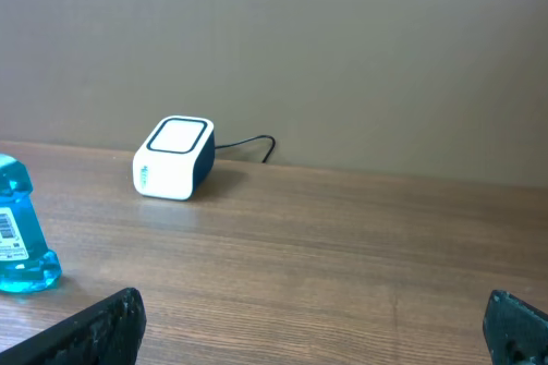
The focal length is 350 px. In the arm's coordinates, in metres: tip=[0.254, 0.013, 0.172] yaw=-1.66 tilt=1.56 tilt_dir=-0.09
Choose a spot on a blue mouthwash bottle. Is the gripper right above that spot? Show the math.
Blue mouthwash bottle: pixel (1, 227)
Spot straight below the gripper: below the image
Error right in the image ≈ -0.263 m
Error up in the image ≈ 0.179 m
Image right, in the arm's axes = (cos(yaw), sin(yaw)) = (cos(-1.66), sin(-1.66)) = (-0.089, -0.996)
Image up, in the arm's axes = (-sin(yaw), cos(yaw)) = (0.996, -0.089)
Move = error right · image right + error up · image up = -0.263 · (-0.089, -0.996) + 0.179 · (0.996, -0.089) = (0.202, 0.246) m
Goal = tip + move = (0.254, 0.013) + (0.202, 0.246) = (0.456, 0.259) m
Distance to move = √(0.202² + 0.246²) = 0.318 m
Lined up (within 0.02 m)? 0.318 ≥ 0.02, so no
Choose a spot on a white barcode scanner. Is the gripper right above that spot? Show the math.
White barcode scanner: pixel (173, 157)
Spot straight below the gripper: below the image
Error right in the image ≈ -0.192 m
Error up in the image ≈ 0.384 m
Image right, in the arm's axes = (cos(yaw), sin(yaw)) = (cos(-1.66), sin(-1.66)) = (-0.089, -0.996)
Image up, in the arm's axes = (-sin(yaw), cos(yaw)) = (0.996, -0.089)
Move = error right · image right + error up · image up = -0.192 · (-0.089, -0.996) + 0.384 · (0.996, -0.089) = (0.400, 0.157) m
Goal = tip + move = (0.254, 0.013) + (0.400, 0.157) = (0.654, 0.170) m
Distance to move = √(0.400² + 0.157²) = 0.430 m
Lined up (within 0.02 m)? 0.430 ≥ 0.02, so no
